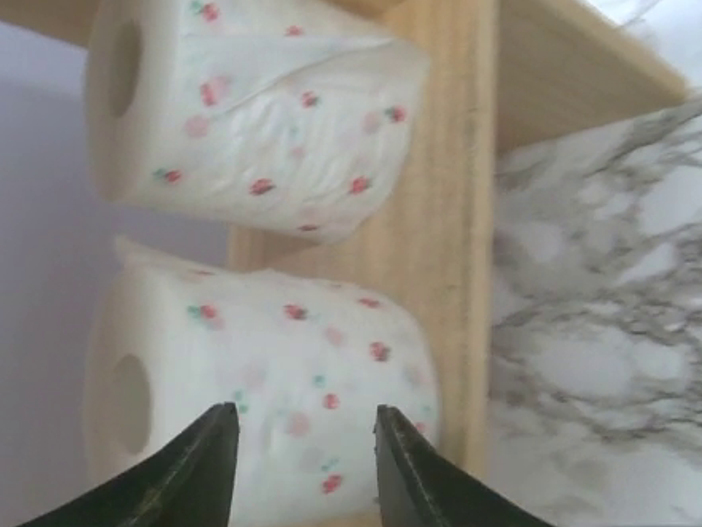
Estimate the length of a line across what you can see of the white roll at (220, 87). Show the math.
Real size ≈ 14.9 cm
Endpoints: (87, 61), (409, 126)
Apparent size = sqrt((409 - 87)^2 + (126 - 61)^2) = 328 px
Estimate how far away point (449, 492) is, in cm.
9.0
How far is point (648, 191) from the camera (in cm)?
41.1
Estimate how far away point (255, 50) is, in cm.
23.2
